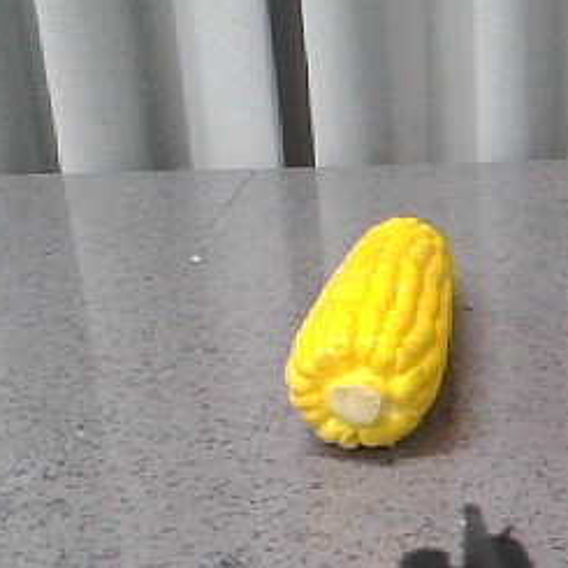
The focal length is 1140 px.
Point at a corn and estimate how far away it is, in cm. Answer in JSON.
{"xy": [379, 332], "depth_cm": 36.8}
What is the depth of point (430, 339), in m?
0.38
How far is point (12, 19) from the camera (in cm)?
78.5
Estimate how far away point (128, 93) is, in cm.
79.4
